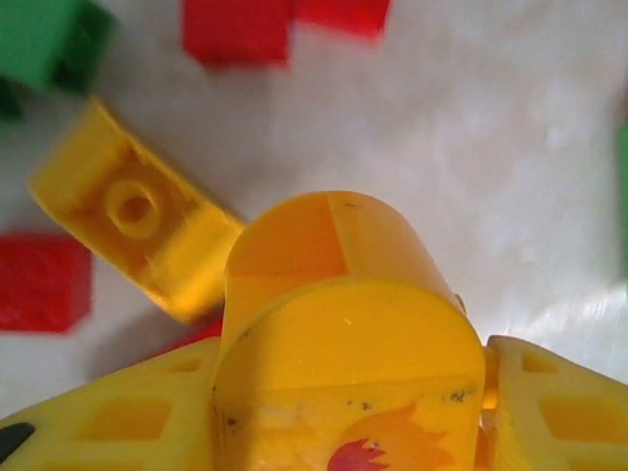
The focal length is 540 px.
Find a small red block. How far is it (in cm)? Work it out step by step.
Location: (30, 282)
Edge pixels: (31, 231), (31, 332)
Apparent size = 332 - 231 = 101 px
Actual size ≈ 3.3 cm
Depth = focal length · actual size / apparent size = 540 · 3.3 / 101 = 17.6 cm
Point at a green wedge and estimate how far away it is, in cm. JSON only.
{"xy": [30, 39], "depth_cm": 15.7}
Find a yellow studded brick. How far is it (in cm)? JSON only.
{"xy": [132, 210], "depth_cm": 15.3}
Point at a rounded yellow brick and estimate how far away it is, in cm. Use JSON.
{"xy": [331, 306], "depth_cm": 7.2}
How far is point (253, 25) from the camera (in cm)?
16.1
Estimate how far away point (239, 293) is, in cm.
8.4
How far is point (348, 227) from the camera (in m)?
0.09
